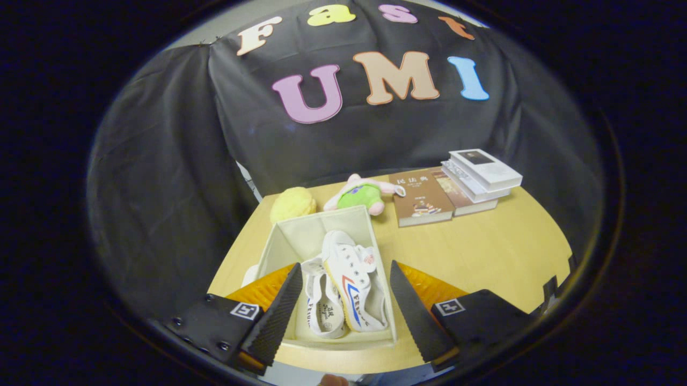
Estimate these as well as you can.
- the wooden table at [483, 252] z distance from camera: 33.2 cm
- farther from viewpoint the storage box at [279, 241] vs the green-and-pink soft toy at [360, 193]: the green-and-pink soft toy
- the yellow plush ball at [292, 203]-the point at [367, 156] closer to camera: the yellow plush ball at [292, 203]
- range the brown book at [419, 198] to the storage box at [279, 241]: 41.8 cm
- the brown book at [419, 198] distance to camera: 51.4 cm
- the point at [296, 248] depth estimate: 38.3 cm
